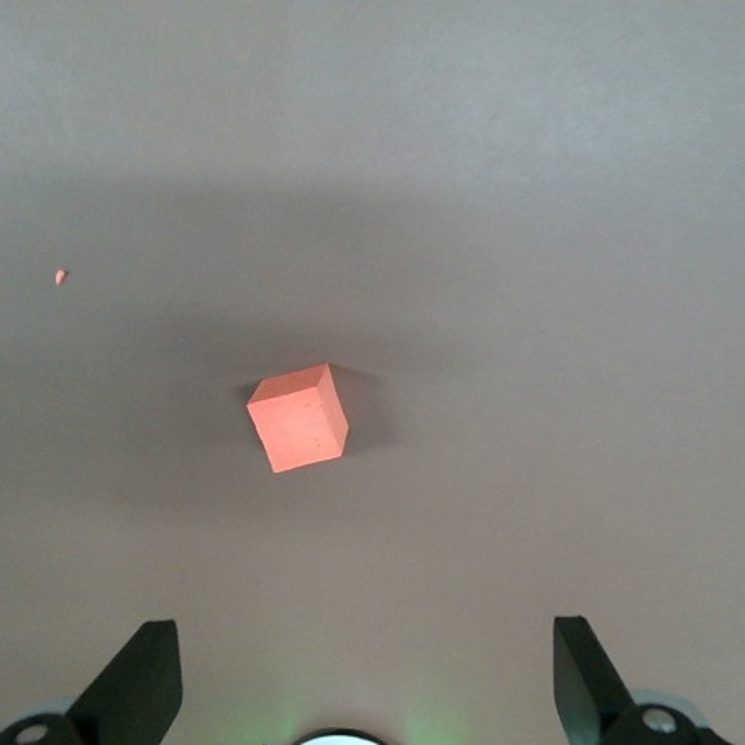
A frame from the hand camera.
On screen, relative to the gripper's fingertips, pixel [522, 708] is lower.
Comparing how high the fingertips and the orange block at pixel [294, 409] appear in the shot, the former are lower.
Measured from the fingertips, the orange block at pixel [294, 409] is 338 millimeters away.
